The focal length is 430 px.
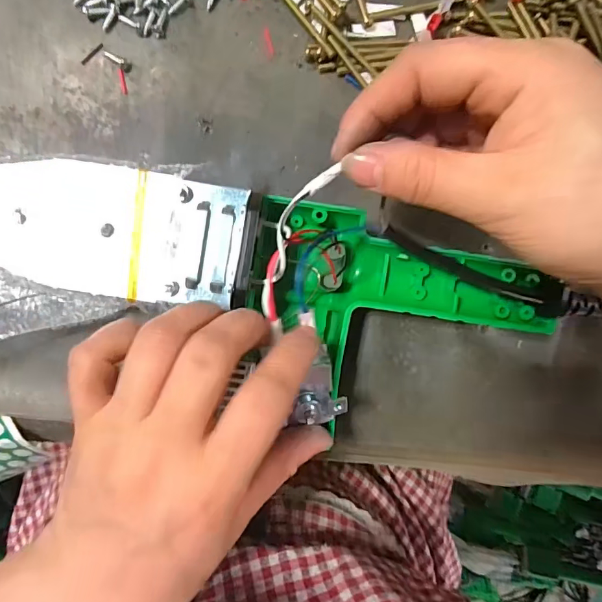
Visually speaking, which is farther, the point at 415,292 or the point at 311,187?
the point at 415,292

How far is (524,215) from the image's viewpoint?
134mm

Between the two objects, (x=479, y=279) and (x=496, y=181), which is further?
(x=479, y=279)

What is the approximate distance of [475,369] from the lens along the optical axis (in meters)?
0.248

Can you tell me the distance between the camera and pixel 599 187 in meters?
0.123

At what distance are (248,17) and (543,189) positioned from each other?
0.177m

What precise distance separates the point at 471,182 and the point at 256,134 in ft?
0.417

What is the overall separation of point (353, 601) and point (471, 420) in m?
0.112

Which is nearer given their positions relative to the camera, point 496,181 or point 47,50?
point 496,181

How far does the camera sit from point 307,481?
0.967 feet

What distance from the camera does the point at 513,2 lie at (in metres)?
0.231

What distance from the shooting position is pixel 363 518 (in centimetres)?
30.0

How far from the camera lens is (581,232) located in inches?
5.06

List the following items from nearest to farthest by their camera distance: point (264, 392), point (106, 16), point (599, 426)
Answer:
point (264, 392) → point (106, 16) → point (599, 426)

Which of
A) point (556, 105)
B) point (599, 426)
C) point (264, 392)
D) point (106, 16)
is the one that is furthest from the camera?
point (599, 426)

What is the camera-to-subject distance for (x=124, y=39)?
0.691ft

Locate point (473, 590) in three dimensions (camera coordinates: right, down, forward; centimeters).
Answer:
(37.9, 64.0, 99.1)

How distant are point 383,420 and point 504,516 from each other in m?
0.838

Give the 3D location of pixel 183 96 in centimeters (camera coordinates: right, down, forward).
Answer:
(-6.2, -10.7, 21.6)

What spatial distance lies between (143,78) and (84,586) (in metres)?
0.228

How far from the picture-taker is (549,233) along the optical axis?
0.133m

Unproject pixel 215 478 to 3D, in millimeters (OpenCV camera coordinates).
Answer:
(-29, 59, 144)

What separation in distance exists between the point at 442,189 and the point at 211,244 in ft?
0.336
